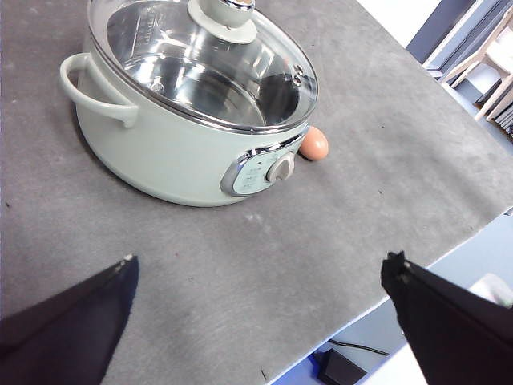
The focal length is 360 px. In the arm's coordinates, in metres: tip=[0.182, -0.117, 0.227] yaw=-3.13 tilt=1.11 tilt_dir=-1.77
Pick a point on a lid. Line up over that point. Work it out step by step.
Lid: at (253, 86)
Going straight down, the gripper lands: below the image
Gap right in the image ~ 0.050 m
Gap up in the image ~ 0.357 m
Image right, in the arm's axes = (cos(yaw), sin(yaw)) = (cos(-3.13), sin(-3.13)) = (-1.000, -0.012)
Image up, in the arm's axes = (-sin(yaw), cos(yaw)) = (0.012, -1.000)
Move = gap right * image right + gap up * image up = 0.050 * (-1.000, -0.012) + 0.357 * (0.012, -1.000) = (-0.046, -0.358) m
Goal = tip + move = (0.182, -0.117) + (-0.046, -0.358) = (0.136, -0.475) m
Length of the move = sqrt((-0.046)**2 + (-0.358)**2) = 0.361 m
Lined up before the move (within 0.02 m)? 0.361 >= 0.02, so no
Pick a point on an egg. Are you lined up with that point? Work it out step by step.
Egg: at (314, 148)
Going straight down, the gripper lands: below the image
Gap right in the image ~ 0.165 m
Gap up in the image ~ 0.333 m
Image right, in the arm's axes = (cos(yaw), sin(yaw)) = (cos(-3.13), sin(-3.13)) = (-1.000, -0.012)
Image up, in the arm's axes = (-sin(yaw), cos(yaw)) = (0.012, -1.000)
Move = gap right * image right + gap up * image up = 0.165 * (-1.000, -0.012) + 0.333 * (0.012, -1.000) = (-0.161, -0.335) m
Goal = tip + move = (0.182, -0.117) + (-0.161, -0.335) = (0.021, -0.452) m
Length of the move = sqrt((-0.161)**2 + (-0.335)**2) = 0.372 m
Lined up (within 0.02 m)? 0.372 >= 0.02, so no
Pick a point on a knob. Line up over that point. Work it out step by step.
Knob: at (282, 168)
Going straight down, the gripper lands: below the image
Gap right in the image ~ 0.079 m
Gap up in the image ~ 0.203 m
Image right, in the arm's axes = (cos(yaw), sin(yaw)) = (cos(-3.13), sin(-3.13)) = (-1.000, -0.012)
Image up, in the arm's axes = (-sin(yaw), cos(yaw)) = (0.012, -1.000)
Move = gap right * image right + gap up * image up = 0.079 * (-1.000, -0.012) + 0.203 * (0.012, -1.000) = (-0.077, -0.204) m
Goal = tip + move = (0.182, -0.117) + (-0.077, -0.204) = (0.105, -0.321) m
Length of the move = sqrt((-0.077)**2 + (-0.204)**2) = 0.218 m
Lined up before the move (within 0.02 m)? 0.218 >= 0.02, so no
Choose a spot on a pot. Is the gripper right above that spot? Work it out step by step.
Pot: at (195, 94)
Going straight down, the gripper lands: below the image
Gap right in the image ~ -0.020 m
Gap up in the image ~ 0.355 m
Image right, in the arm's axes = (cos(yaw), sin(yaw)) = (cos(-3.13), sin(-3.13)) = (-1.000, -0.012)
Image up, in the arm's axes = (-sin(yaw), cos(yaw)) = (0.012, -1.000)
Move = gap right * image right + gap up * image up = -0.020 * (-1.000, -0.012) + 0.355 * (0.012, -1.000) = (0.024, -0.355) m
Goal = tip + move = (0.182, -0.117) + (0.024, -0.355) = (0.206, -0.472) m
Length of the move = sqrt(0.024**2 + (-0.355)**2) = 0.356 m
Lined up (within 0.02 m)? 0.356 >= 0.02, so no
